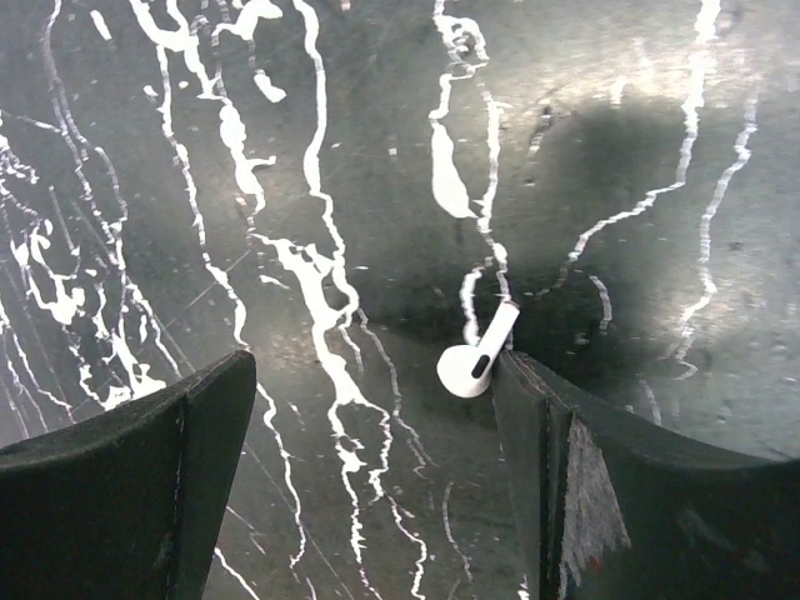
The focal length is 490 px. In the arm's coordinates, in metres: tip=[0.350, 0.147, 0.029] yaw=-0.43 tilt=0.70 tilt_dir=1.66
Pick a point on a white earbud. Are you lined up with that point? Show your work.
White earbud: at (465, 365)
Where the gripper would land if lowered straight down: (394, 342)
Error right in the picture ≈ 0.025 m
Error up in the picture ≈ -0.003 m
Picture right, in the arm's axes = (cos(yaw), sin(yaw)) = (cos(-0.43), sin(-0.43)) = (0.909, -0.417)
Picture up, in the arm's axes = (-sin(yaw), cos(yaw)) = (0.417, 0.909)
Move = error right × picture right + error up × picture up = 0.025 × (0.909, -0.417) + (-0.003) × (0.417, 0.909) = (0.021, -0.013) m
Goal = tip + move = (0.350, 0.147) + (0.021, -0.013) = (0.371, 0.134) m
Length of the move = √(0.021² + (-0.013)²) = 0.025 m
Lined up (within 0.02 m)? 0.025 ≥ 0.02, so no
